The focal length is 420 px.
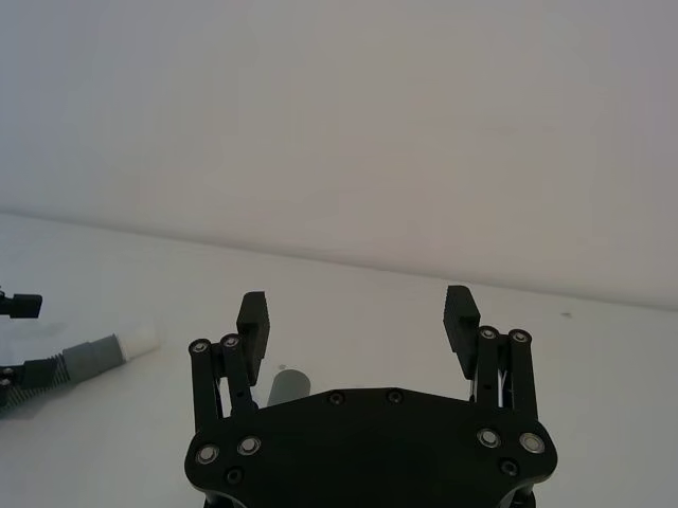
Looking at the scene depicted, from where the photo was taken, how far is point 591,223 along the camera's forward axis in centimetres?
41.5

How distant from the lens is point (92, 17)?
41.9cm

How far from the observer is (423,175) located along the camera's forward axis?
16.80 inches

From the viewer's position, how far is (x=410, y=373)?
354 millimetres

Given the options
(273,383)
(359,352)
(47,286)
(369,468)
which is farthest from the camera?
(47,286)

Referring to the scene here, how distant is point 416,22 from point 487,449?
359 mm

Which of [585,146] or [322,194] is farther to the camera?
[322,194]

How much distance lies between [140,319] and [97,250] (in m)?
0.15

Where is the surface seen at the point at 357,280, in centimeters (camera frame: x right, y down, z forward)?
(1.9, 3.1, 47.3)

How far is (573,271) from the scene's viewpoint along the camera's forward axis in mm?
444

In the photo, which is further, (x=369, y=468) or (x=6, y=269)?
(x=6, y=269)

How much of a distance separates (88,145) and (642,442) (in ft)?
2.05

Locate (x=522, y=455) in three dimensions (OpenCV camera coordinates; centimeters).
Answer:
(4.4, 4.9, 10.0)

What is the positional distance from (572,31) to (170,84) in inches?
15.21

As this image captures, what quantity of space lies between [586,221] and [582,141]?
0.275ft

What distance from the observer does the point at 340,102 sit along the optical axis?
0.41 metres

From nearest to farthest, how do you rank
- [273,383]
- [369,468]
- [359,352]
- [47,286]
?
[369,468]
[273,383]
[359,352]
[47,286]

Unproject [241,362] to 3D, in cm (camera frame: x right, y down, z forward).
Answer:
(-3.5, 3.8, 14.4)

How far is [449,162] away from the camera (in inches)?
16.30

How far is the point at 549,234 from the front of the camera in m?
0.43

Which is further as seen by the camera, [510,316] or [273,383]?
[510,316]

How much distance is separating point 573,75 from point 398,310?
0.27 meters

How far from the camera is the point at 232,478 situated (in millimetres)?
99
